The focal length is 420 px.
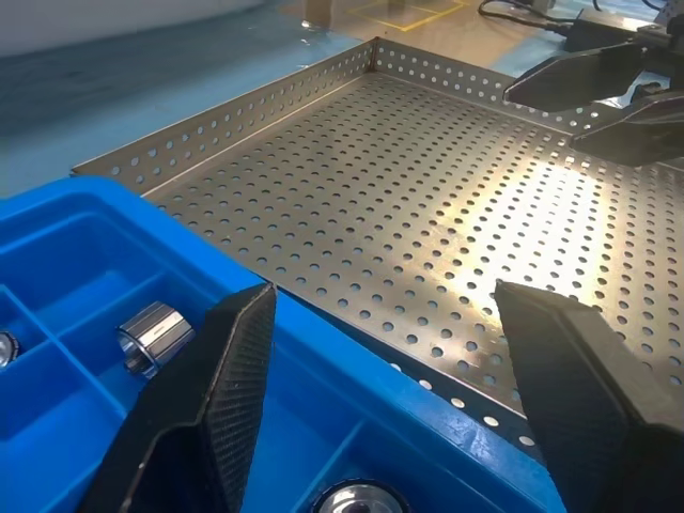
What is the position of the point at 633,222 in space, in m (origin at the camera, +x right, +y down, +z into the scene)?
(0.235, -0.033, 0.334)

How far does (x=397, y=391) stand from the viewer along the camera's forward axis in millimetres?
138

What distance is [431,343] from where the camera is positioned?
23.0 centimetres

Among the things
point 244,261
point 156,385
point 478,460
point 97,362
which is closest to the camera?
point 156,385

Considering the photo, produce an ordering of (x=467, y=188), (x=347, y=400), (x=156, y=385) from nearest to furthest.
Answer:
(x=156, y=385) → (x=347, y=400) → (x=467, y=188)

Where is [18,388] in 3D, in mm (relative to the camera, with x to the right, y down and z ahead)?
(-122, 47, 156)

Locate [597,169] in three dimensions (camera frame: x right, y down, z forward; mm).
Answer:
(245, -91, 398)

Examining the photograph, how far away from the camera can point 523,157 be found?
39.8 centimetres

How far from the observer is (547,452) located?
7.8 centimetres

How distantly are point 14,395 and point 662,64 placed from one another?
0.324 m

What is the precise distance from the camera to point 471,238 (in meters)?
0.304

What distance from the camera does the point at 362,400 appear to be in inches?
5.62

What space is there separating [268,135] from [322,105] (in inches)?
3.50

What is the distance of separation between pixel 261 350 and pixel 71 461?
11.9 cm

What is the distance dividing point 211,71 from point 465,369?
0.426 meters

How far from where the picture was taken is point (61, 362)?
0.165 m

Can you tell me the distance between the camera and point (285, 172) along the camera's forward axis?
343 millimetres

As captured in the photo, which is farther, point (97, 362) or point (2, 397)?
point (97, 362)

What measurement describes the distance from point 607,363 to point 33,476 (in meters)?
0.186

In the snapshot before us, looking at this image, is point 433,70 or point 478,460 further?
point 433,70

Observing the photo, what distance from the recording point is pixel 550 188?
0.362 metres

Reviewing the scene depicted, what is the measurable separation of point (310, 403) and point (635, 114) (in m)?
0.181

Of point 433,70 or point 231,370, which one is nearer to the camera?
point 231,370
